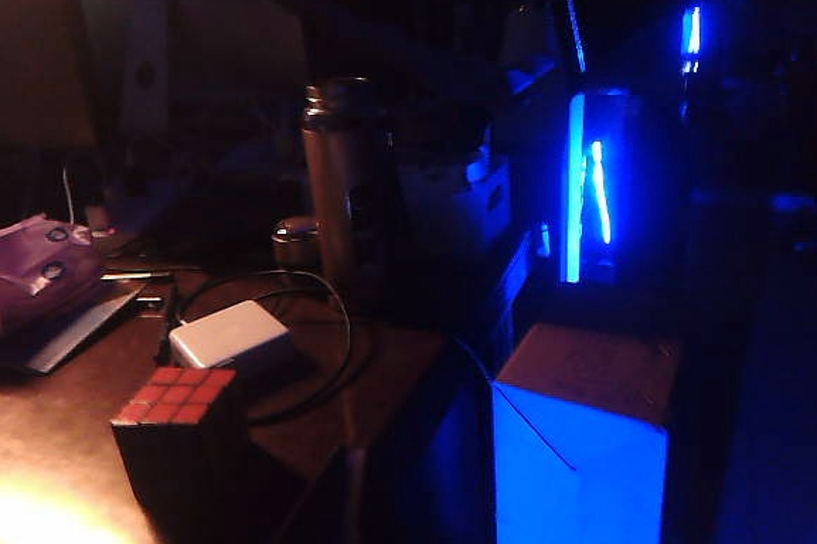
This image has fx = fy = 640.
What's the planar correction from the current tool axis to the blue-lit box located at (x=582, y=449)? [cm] 12 cm right; 28 cm down
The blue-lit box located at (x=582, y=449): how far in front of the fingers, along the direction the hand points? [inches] 9 in
